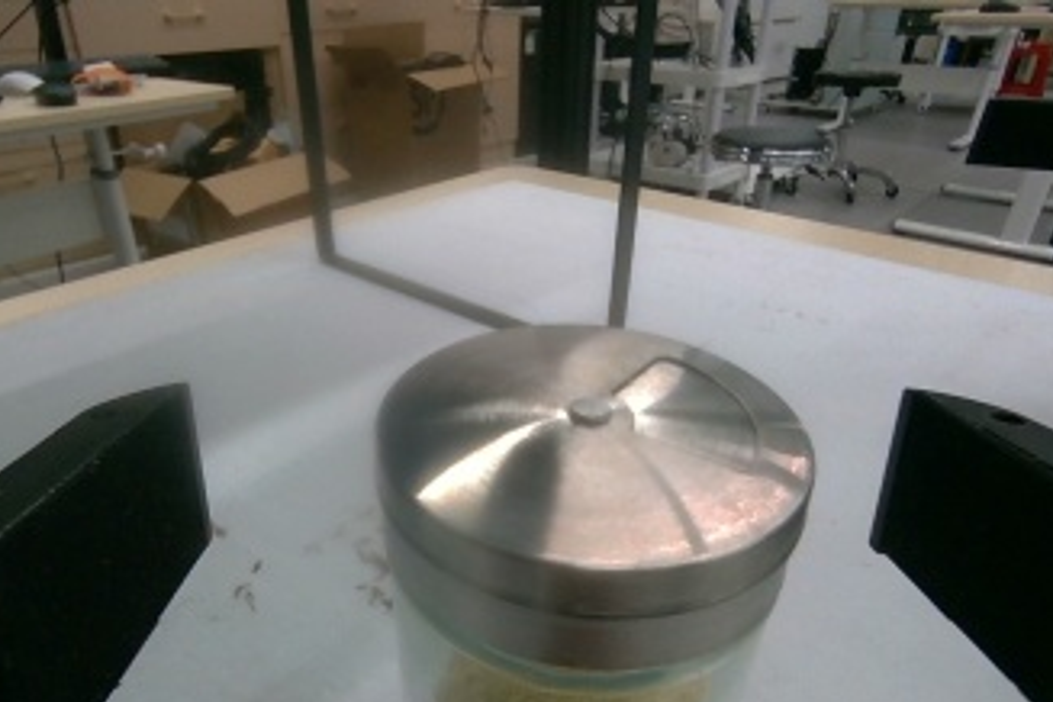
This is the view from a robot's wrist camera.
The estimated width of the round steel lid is 4.6 centimetres.
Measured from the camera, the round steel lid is 7.4 centimetres away.
